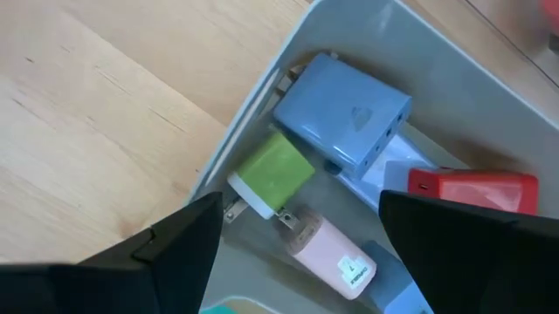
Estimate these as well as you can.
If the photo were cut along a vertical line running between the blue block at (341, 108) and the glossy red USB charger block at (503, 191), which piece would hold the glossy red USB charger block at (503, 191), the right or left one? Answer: Right
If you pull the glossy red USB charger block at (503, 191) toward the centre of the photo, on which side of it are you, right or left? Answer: Left
